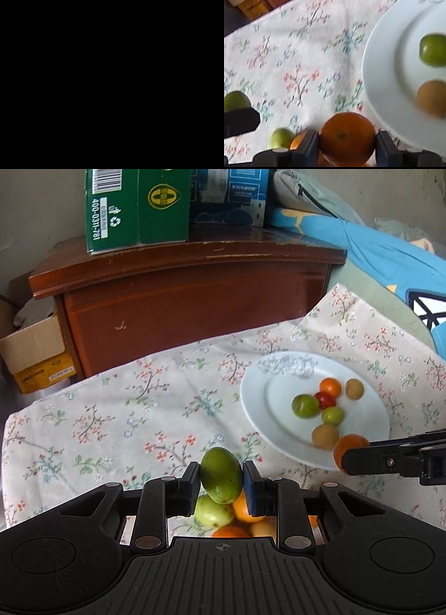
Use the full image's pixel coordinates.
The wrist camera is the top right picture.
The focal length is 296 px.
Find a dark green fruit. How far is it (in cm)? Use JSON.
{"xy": [437, 49], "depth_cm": 23.0}
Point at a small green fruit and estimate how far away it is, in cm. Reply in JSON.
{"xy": [282, 138], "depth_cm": 25.7}
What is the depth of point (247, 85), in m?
0.372
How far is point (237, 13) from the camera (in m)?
0.617
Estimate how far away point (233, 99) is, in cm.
21.0
